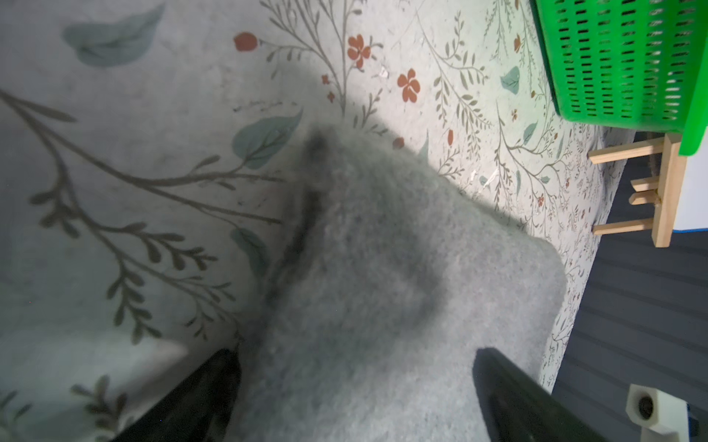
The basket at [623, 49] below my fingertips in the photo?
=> No.
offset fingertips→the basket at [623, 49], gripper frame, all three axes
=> It needs 19.1 centimetres to the right, 10.9 centimetres up and 14.5 centimetres forward.
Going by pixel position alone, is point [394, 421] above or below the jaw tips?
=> In the photo, point [394, 421] is below the jaw tips.
